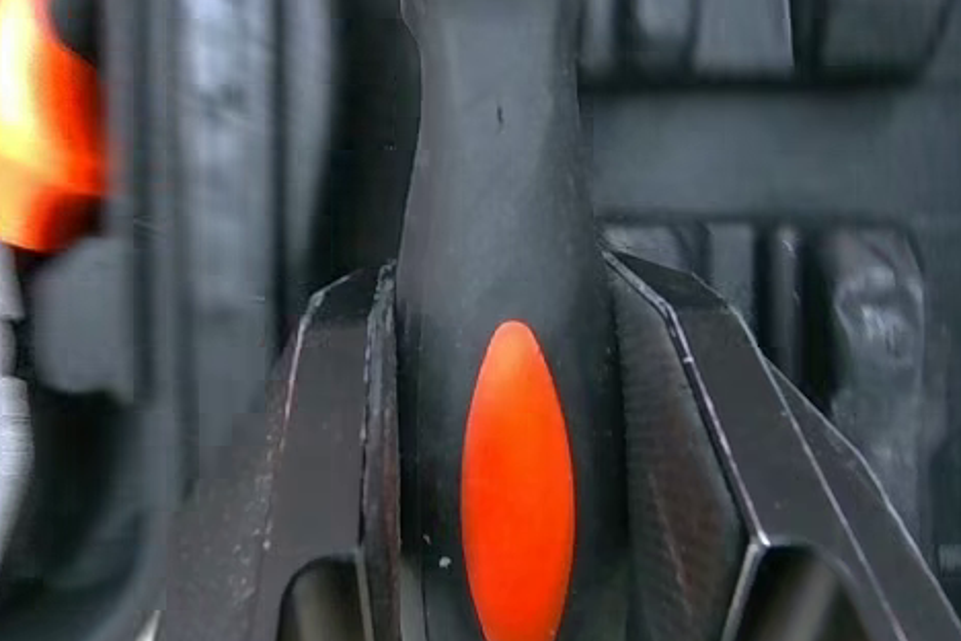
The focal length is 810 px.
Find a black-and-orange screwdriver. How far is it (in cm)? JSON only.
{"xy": [510, 407], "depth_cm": 7.2}
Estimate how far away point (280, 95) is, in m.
0.101
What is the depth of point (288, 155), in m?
0.102
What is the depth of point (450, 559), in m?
0.073
